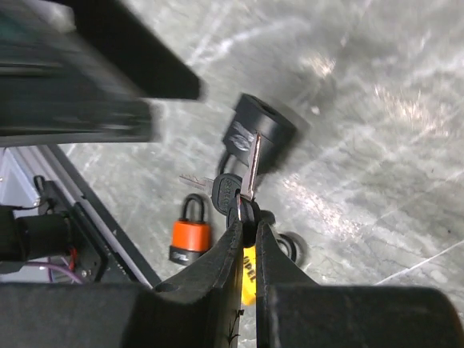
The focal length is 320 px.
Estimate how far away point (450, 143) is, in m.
0.204
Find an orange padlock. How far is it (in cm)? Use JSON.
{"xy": [190, 234], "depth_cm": 31.4}
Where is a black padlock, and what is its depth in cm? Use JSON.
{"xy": [254, 116], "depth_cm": 25.7}
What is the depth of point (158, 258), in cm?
37.4
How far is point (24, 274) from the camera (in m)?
0.579
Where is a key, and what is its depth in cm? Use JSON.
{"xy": [222, 190], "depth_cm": 16.6}
